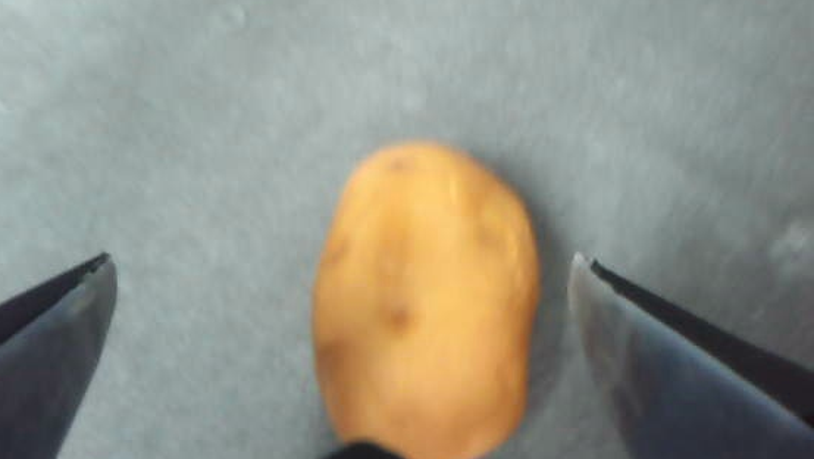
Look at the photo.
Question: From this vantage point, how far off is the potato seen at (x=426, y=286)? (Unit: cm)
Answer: Estimated at 16.2 centimetres.

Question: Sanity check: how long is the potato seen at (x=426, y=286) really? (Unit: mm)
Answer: Somewhere around 82 millimetres.

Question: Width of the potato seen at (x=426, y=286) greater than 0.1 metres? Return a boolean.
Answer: false

